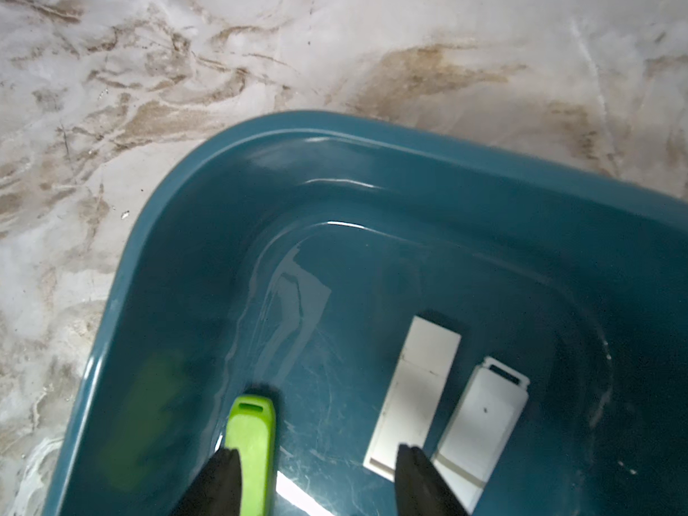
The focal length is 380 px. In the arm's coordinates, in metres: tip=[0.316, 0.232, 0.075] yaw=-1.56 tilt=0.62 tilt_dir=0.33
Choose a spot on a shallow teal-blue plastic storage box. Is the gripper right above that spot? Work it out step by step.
Shallow teal-blue plastic storage box: pixel (682, 472)
Spot straight below the gripper: (352, 407)
Gap right in the picture ~ 0.093 m
Gap up in the picture ~ -0.003 m
Picture right, in the arm's axes = (cos(yaw), sin(yaw)) = (cos(-1.56), sin(-1.56)) = (0.011, -1.000)
Picture up, in the arm's axes = (-sin(yaw), cos(yaw)) = (1.000, 0.011)
Move = gap right * picture right + gap up * picture up = 0.093 * (0.011, -1.000) + (-0.003) * (1.000, 0.011) = (-0.002, -0.093) m
New position = tip + move = (0.316, 0.232) + (-0.002, -0.093) = (0.314, 0.139) m
Distance to move = sqrt((-0.002)**2 + (-0.093)**2) = 0.093 m
Lined up (within 0.02 m)? 0.093 >= 0.02, so no
